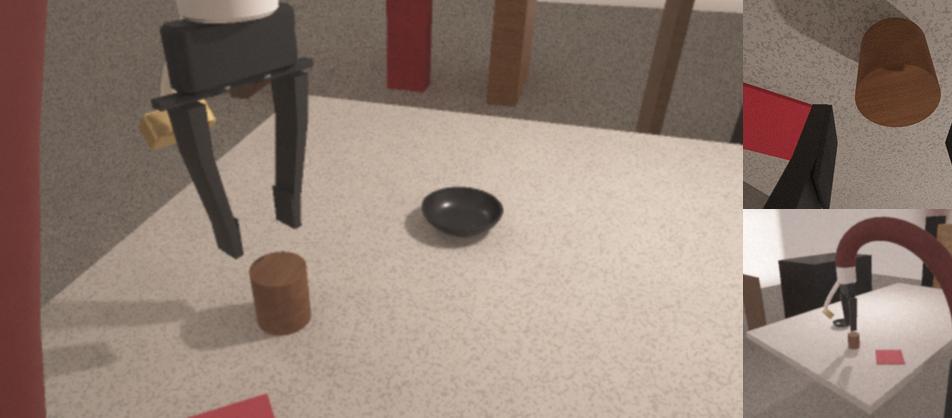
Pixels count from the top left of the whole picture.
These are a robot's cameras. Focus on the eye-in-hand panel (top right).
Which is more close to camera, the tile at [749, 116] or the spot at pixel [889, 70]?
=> Pretty sure it's the spot at pixel [889, 70].
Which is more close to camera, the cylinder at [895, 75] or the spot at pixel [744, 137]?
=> Pretty sure it's the cylinder at [895, 75].
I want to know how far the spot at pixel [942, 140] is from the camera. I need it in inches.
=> The depth is 8.9 in.
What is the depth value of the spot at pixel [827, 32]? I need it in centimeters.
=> The spot at pixel [827, 32] sits about 15.8 cm away.
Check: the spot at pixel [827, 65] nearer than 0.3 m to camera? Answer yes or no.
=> yes
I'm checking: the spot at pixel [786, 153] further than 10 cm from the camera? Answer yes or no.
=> yes
